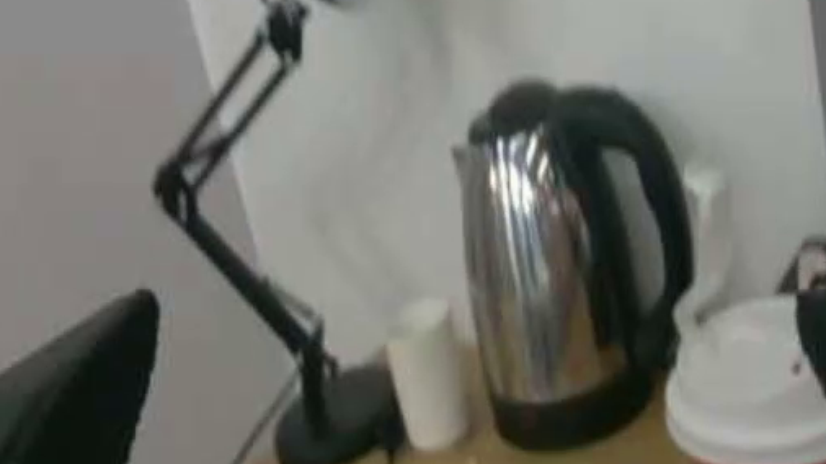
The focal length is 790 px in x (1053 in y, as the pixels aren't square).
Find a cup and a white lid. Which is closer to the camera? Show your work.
Cup: at (423, 348), depth ≈ 74.2 cm
White lid: at (750, 409), depth ≈ 31.9 cm
Compare the depths: 31.9 < 74.2
Answer: white lid
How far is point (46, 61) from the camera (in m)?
1.095
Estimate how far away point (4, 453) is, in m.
0.083
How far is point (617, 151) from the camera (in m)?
0.722
